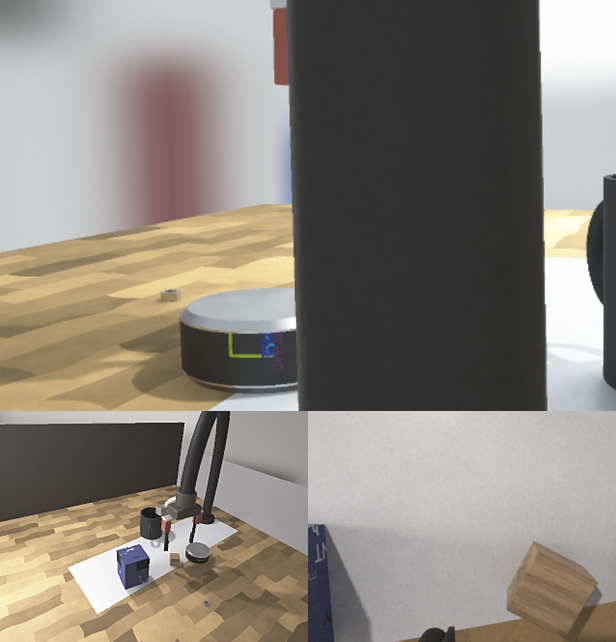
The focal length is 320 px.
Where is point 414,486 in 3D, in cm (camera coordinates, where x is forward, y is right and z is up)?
(17.5, -2.4, 2.1)

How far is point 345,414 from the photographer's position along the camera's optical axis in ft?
0.575

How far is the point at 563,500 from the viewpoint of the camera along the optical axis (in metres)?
0.164

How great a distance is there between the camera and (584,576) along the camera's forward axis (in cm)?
13.7

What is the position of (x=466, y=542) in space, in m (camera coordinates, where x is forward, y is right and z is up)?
(0.174, 0.003, -0.009)

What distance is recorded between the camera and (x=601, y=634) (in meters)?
0.170

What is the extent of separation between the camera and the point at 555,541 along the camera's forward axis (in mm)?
167

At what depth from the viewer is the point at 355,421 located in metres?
0.175

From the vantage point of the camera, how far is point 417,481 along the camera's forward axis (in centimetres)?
17.4

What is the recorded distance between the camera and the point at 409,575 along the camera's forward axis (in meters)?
0.181

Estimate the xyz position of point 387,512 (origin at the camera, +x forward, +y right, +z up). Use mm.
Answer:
(179, -38, 7)

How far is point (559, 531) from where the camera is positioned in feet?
0.546
